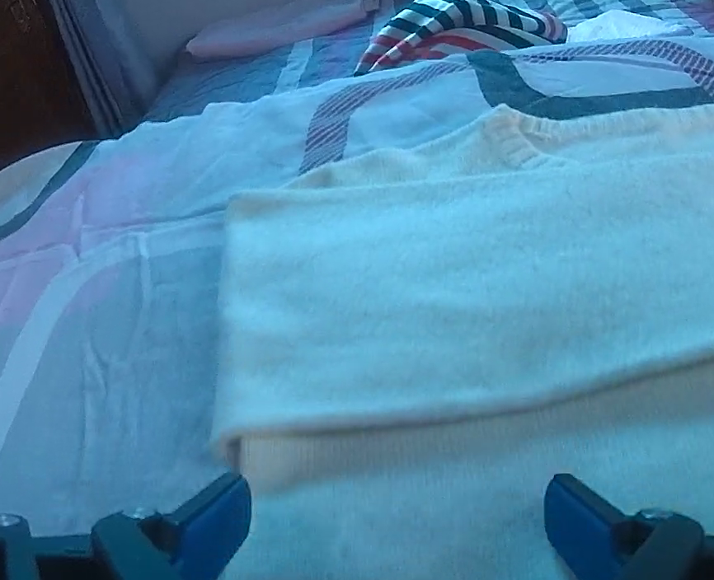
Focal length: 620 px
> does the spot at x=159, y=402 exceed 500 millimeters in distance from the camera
No
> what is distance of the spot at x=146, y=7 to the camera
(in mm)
1674
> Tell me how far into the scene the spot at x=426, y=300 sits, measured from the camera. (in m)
0.214
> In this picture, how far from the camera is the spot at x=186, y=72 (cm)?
148.8
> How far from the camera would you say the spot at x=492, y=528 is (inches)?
5.7
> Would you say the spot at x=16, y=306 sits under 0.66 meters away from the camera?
Yes
